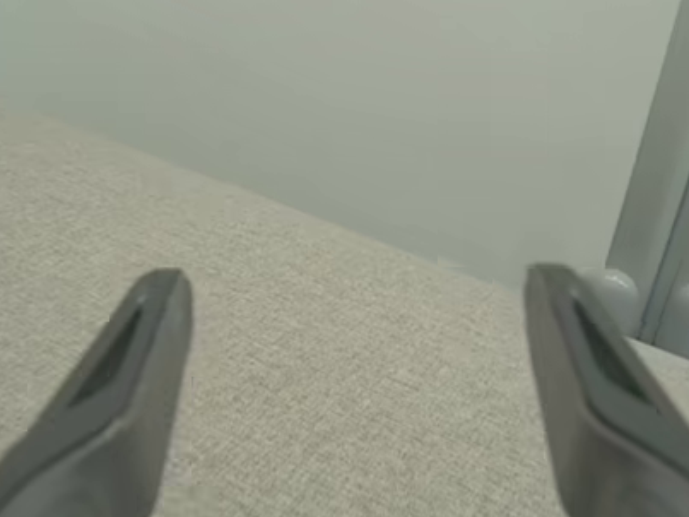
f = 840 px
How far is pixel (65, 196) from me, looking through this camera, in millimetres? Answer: It's roughly 334 mm from the lens.
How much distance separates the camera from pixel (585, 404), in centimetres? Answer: 8.4 cm from the camera.
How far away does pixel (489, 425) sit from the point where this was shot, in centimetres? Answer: 24.4 cm.
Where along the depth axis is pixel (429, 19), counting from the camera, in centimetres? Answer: It's about 58.6 cm away.
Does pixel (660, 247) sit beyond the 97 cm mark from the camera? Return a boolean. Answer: False
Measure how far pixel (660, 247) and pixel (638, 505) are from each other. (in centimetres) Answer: About 52.9 cm, straight-line.
